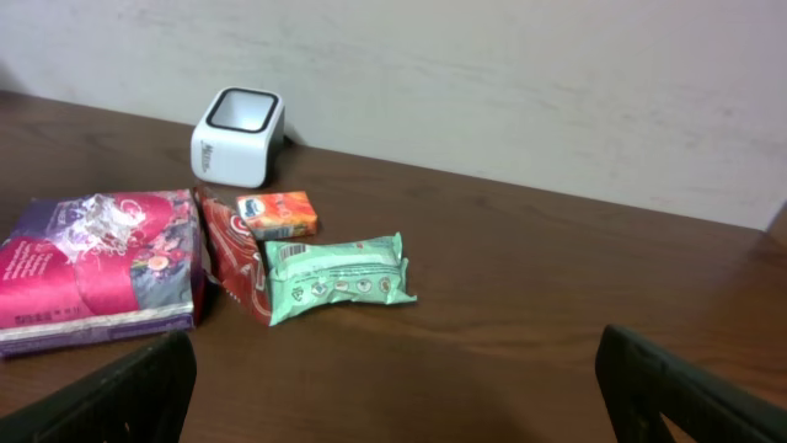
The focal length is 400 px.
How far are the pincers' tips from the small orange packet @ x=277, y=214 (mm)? Measured at the fingertips, my distance to the small orange packet @ x=277, y=214 is 319 millimeters.
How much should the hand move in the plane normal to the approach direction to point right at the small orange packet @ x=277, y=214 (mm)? The sideways and vertical offset from the gripper's axis to the small orange packet @ x=277, y=214 is 112 millimeters to the left and 87 millimeters down.
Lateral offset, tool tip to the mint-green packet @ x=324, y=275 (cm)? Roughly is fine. The off-center distance of the mint-green packet @ x=324, y=275 from the gripper centerline is 5 centimeters to the left.
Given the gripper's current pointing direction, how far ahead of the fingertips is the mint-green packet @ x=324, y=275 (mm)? Projected onto the approach axis, the distance from the fingertips to the mint-green packet @ x=324, y=275 comes to 201 millimeters.
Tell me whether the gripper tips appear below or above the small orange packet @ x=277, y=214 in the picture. In the picture, the gripper tips are below the small orange packet @ x=277, y=214.
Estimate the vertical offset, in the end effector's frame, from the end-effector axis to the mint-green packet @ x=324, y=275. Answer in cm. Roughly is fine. The up/down move of the end effector in its own frame that lines it up with the mint-green packet @ x=324, y=275 is 10 centimeters down.
